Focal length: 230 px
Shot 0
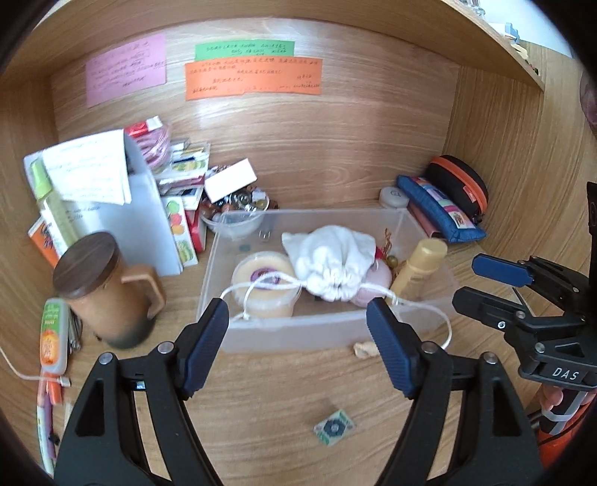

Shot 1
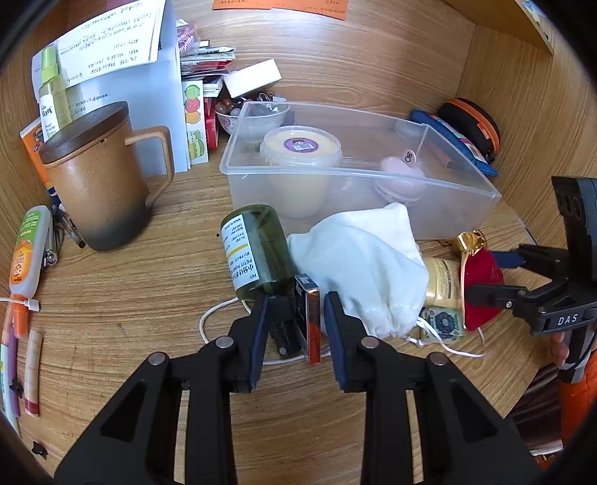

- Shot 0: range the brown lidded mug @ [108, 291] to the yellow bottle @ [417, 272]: 30 centimetres.
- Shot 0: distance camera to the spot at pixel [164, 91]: 24 centimetres.
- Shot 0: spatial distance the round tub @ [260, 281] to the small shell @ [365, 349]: 13 centimetres.
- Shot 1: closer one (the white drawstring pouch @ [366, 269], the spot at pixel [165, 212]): The white drawstring pouch @ [366, 269].
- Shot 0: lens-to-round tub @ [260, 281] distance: 21 centimetres.
